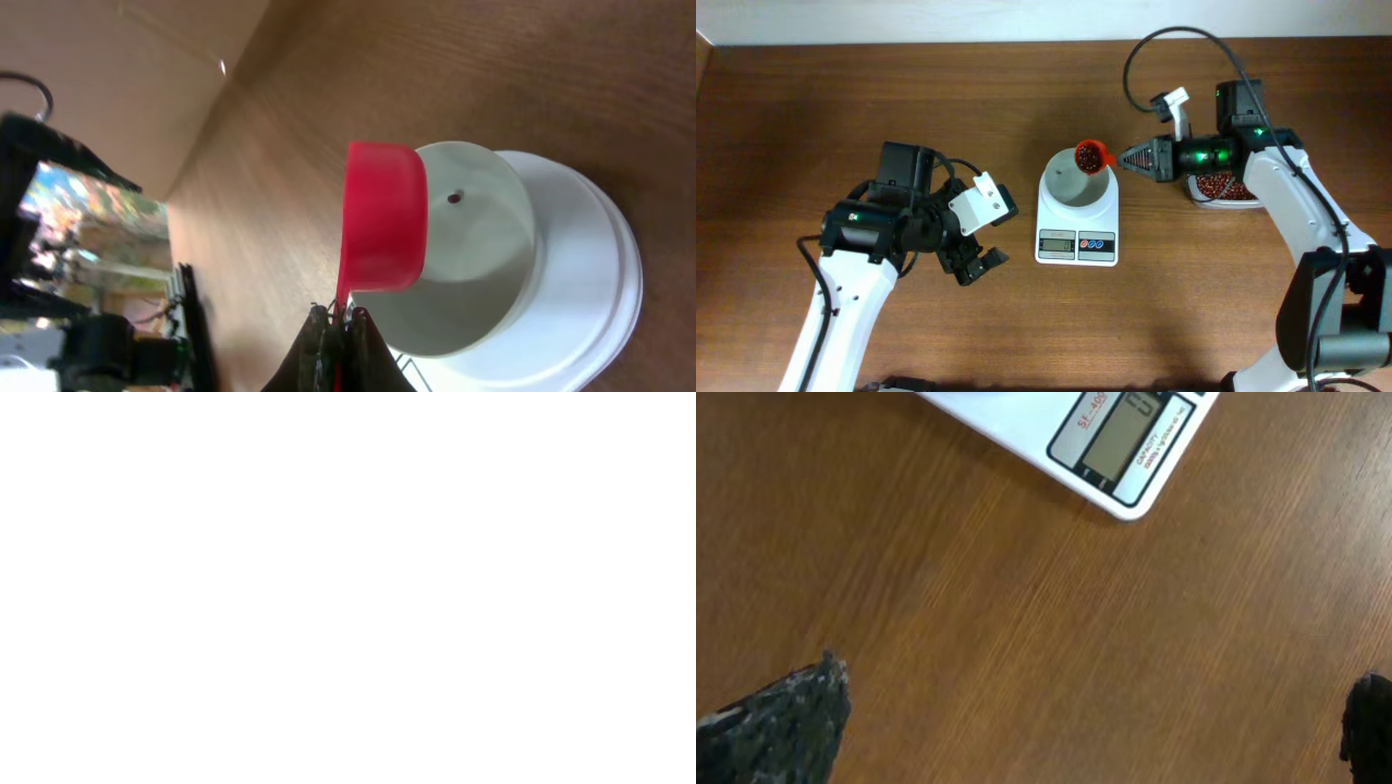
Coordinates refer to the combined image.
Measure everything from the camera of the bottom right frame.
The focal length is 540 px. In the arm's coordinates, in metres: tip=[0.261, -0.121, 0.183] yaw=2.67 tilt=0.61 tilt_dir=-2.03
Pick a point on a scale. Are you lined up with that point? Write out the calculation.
Scale: at (1146, 429)
Spot straight below the gripper: (1104, 629)
Gap right in the picture: about 0.021 m
Gap up in the picture: about 0.106 m
Picture right, in the arm's axes = (cos(yaw), sin(yaw)) = (cos(2.67), sin(2.67)) = (-0.891, 0.454)
Picture up, in the arm's axes = (-sin(yaw), cos(yaw)) = (-0.454, -0.891)
Move = gap right * picture right + gap up * picture up = 0.021 * (-0.891, 0.454) + 0.106 * (-0.454, -0.891) = (-0.067, -0.085) m
Target = tip + move = (0.261, -0.121) + (-0.067, -0.085) = (0.194, -0.206) m
Distance to move = sqrt((-0.067)^2 + (-0.085)^2) = 0.108 m
Lined up (within 0.02 m)? 0.108 >= 0.02, so no
